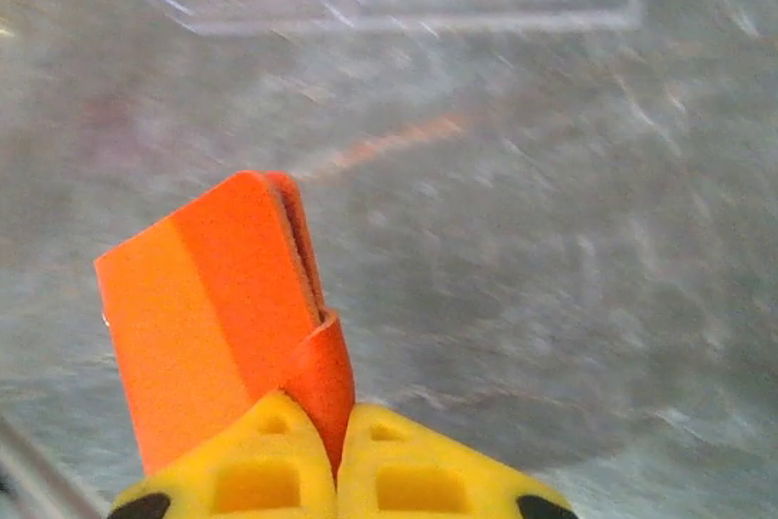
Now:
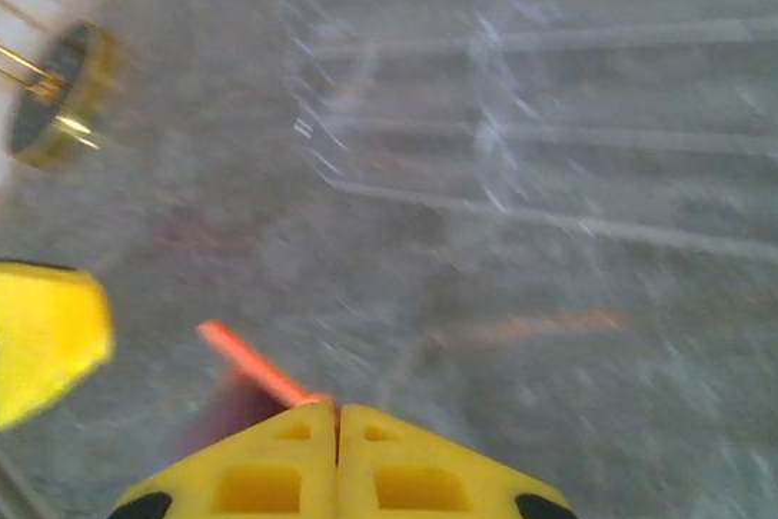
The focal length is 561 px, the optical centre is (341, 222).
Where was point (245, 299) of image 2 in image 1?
[124, 168]
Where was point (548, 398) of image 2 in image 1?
[396, 216]
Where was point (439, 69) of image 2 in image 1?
out of view
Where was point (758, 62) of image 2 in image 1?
out of view
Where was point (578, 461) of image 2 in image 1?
[423, 274]
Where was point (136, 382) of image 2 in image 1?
[43, 268]
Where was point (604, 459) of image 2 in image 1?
[446, 269]
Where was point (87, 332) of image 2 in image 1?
moved
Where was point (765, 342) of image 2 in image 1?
[597, 120]
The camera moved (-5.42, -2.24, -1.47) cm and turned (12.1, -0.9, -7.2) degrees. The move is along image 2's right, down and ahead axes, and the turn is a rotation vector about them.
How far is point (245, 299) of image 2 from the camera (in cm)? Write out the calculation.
Match in image 1: (124, 168)
Lens distortion: small
Corrected for the turn = (124, 168) rotated by (-12.1, 0.9, 7.2) degrees = (136, 260)
Shift in x = 136 − 245 = -109 px
Pixels from centre = 136 − 341 = -205 px
Depth = (focal length × move right − pixels from centre × move ahead) ÷ shift = (561 × (-5.42) − (-205) × (-1.47)) ÷ (-109) = (-3040.62 − 301.35) ÷ (-109) = -3341.97 ÷ (-109) = 30.7 cm
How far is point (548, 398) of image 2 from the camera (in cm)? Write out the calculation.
Match in image 1: (396, 216)
Lens distortion: small
Corrected for the turn = (396, 216) rotated by (-12.1, 0.9, 7.2) degrees = (399, 344)
Shift in x = 399 − 548 = -149 px
Pixels from centre = 399 − 341 = 58 px
Depth = (focal length × move right − pixels from centre × move ahead) ÷ shift = (561 × (-5.42) − 58 × (-1.47)) ÷ (-149) = (-3040.62 − (-85.26)) ÷ (-149) = -2955.36 ÷ (-149) = 19.8 cm
